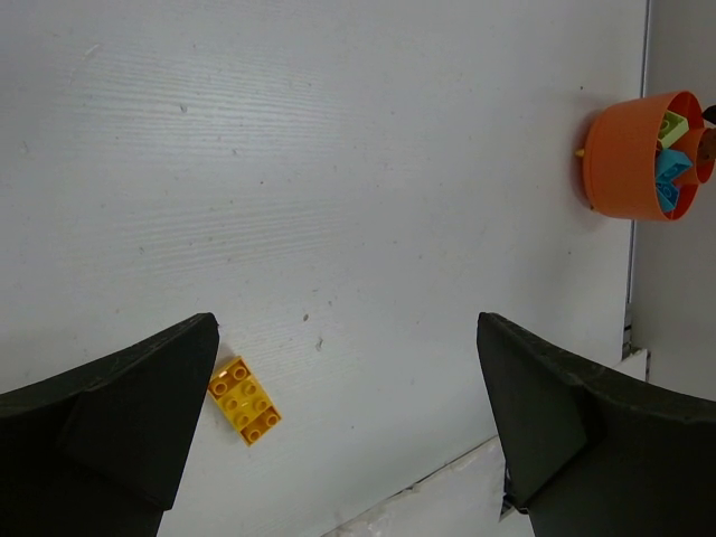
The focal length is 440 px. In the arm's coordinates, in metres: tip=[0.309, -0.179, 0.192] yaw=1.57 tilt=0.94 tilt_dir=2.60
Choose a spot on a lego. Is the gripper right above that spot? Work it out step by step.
Lego: at (237, 392)
Going straight down, the gripper lands at: (198, 273)
Gap right in the image ≈ 0.018 m
Gap up in the image ≈ -0.084 m
Image right, in the arm's axes = (cos(yaw), sin(yaw)) = (cos(1.57), sin(1.57)) = (0.001, 1.000)
Image up, in the arm's axes = (-sin(yaw), cos(yaw)) = (-1.000, 0.001)
Move = gap right × image right + gap up × image up = 0.018 × (0.001, 1.000) + (-0.084) × (-1.000, 0.001) = (0.084, 0.018) m
New position = tip + move = (0.309, -0.179) + (0.084, 0.018) = (0.393, -0.161) m
Distance to move = √(0.084² + 0.018²) = 0.086 m
Lined up (within 0.02 m)? 0.086 ≥ 0.02, so no
